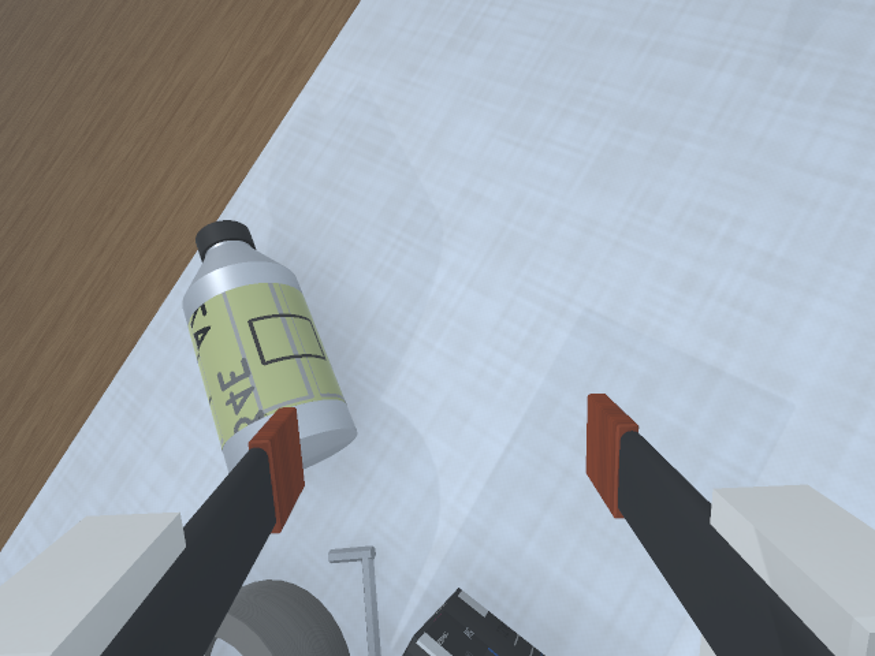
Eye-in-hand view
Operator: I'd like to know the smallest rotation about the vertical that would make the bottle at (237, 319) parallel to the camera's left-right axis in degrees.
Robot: 64
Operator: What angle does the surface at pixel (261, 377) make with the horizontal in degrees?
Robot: 24
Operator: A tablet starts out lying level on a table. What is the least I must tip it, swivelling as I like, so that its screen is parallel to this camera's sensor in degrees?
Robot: 23
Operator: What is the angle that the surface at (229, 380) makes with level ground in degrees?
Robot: 4
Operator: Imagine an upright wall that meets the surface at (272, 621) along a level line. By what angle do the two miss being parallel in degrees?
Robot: 0
